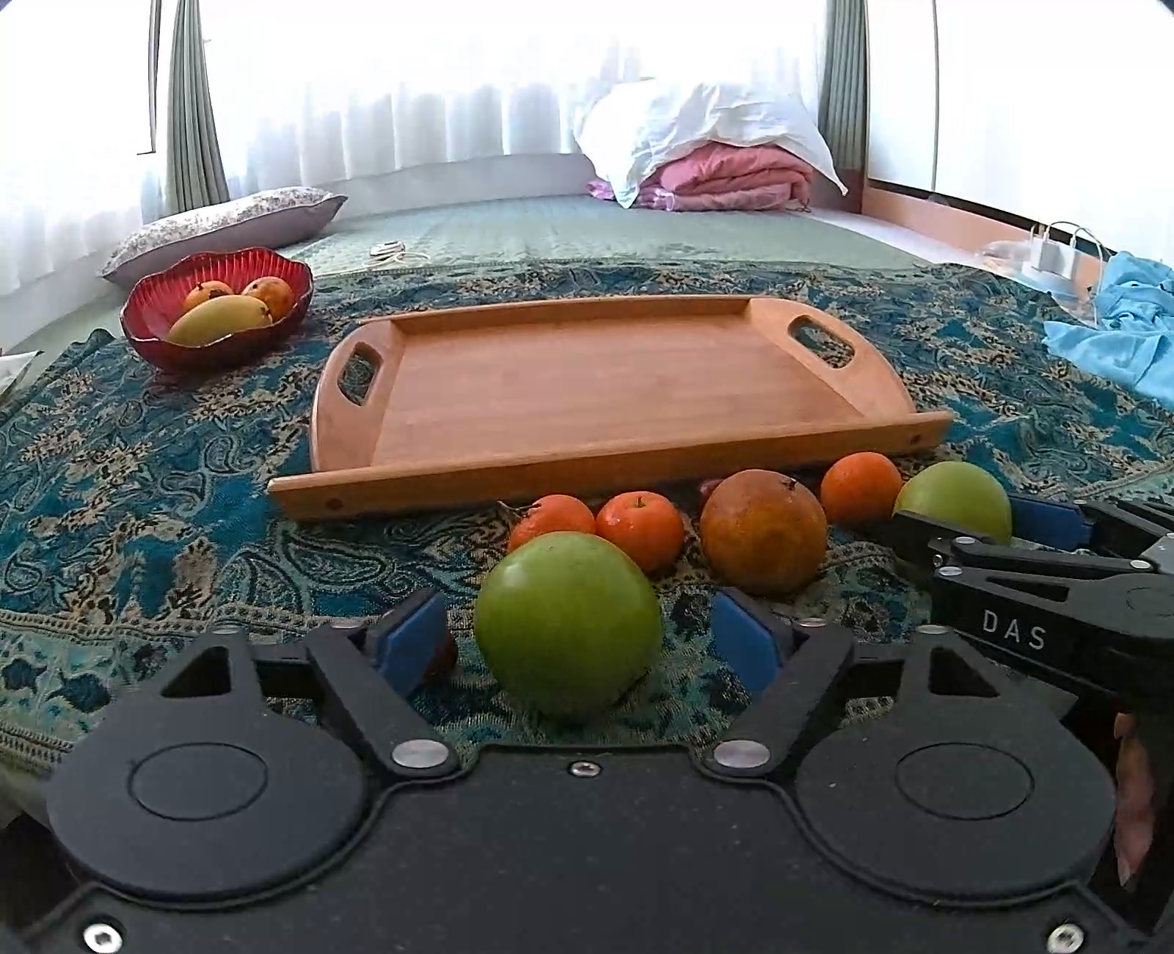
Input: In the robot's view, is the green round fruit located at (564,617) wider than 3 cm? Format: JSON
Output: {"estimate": true}
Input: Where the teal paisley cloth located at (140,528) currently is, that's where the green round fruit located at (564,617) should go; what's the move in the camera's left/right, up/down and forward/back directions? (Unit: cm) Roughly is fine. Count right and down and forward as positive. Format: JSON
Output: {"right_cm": -23, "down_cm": -1, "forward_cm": 8}
